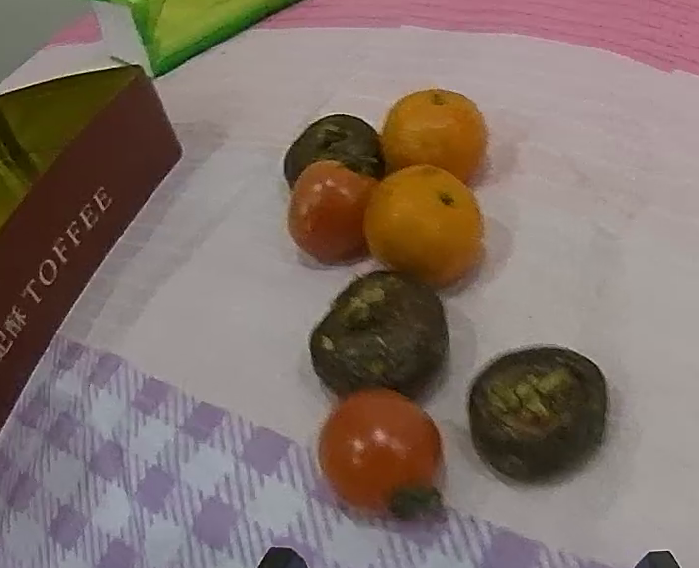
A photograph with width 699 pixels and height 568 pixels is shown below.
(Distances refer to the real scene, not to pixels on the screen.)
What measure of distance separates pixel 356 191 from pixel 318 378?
62 mm

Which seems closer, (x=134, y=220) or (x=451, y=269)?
(x=451, y=269)

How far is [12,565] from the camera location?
166 millimetres

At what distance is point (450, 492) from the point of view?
5.90 inches

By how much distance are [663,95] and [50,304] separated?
0.283m

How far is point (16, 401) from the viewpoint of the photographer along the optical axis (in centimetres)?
21.5

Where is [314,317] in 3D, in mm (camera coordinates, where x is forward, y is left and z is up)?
(201, 12, -11)

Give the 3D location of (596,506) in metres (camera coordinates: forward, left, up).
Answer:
(0.137, -0.062, -0.055)

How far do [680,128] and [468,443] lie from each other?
6.88 inches

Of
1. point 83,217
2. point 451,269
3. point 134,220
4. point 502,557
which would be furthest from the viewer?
point 134,220

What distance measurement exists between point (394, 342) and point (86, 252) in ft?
0.510

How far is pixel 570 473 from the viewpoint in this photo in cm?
14.5

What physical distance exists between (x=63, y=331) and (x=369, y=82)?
0.606ft

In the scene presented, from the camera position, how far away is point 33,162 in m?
0.344

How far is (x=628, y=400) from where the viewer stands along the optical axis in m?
0.155

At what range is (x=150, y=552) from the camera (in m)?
0.158

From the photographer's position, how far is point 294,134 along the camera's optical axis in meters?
0.282

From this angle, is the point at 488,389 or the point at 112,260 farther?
the point at 112,260

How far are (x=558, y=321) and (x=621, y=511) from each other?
0.208 feet

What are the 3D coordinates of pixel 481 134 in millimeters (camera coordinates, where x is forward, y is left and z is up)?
(217, -46, 56)

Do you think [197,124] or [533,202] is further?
[197,124]

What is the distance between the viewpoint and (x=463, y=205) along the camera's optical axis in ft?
0.605

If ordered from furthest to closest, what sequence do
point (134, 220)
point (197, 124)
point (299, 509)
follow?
point (197, 124)
point (134, 220)
point (299, 509)
